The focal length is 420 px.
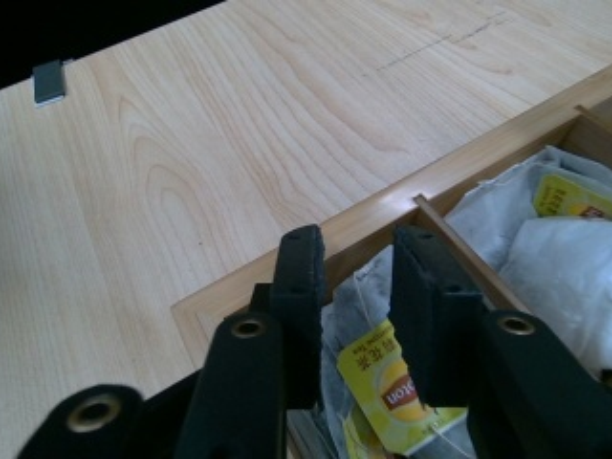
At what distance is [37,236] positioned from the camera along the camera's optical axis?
0.774ft

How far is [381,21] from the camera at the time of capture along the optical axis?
30.6 centimetres

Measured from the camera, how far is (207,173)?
9.63 inches

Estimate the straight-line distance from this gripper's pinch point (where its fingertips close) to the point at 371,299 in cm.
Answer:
1.4

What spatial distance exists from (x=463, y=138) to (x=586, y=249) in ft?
0.438

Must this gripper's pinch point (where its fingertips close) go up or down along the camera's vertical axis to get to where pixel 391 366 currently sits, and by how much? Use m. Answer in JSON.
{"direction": "down", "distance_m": 0.031}

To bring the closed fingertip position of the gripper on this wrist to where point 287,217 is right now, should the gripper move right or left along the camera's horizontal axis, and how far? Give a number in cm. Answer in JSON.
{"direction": "left", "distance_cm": 2.2}

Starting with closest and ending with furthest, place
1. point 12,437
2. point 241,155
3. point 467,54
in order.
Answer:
1. point 12,437
2. point 241,155
3. point 467,54

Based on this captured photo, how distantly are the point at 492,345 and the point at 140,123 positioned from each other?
26.9 cm

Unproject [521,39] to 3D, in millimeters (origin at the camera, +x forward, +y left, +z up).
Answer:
(277, -147, 130)

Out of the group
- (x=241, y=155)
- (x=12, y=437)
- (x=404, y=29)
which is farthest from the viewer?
(x=404, y=29)

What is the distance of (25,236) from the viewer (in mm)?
237

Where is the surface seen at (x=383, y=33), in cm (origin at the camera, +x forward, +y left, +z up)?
(29.8, -5.6, 14.2)

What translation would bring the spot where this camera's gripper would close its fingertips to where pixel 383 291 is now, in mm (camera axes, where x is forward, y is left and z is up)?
(11, -10, -12)

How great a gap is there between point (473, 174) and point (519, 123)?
29mm

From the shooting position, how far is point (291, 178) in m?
0.234

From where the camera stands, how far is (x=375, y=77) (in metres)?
0.273

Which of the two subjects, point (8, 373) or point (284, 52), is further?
point (284, 52)

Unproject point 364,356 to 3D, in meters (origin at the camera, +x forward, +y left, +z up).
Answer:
(0.115, -0.016, -0.035)

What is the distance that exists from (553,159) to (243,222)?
14.6 centimetres

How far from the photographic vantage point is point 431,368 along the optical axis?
72mm

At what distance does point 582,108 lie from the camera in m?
0.139

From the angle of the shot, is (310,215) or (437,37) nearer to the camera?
(310,215)

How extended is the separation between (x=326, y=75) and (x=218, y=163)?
0.097 metres

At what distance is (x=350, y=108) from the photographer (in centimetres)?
26.0

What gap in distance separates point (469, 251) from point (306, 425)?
6.3 cm

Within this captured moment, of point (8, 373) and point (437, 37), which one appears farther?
point (437, 37)
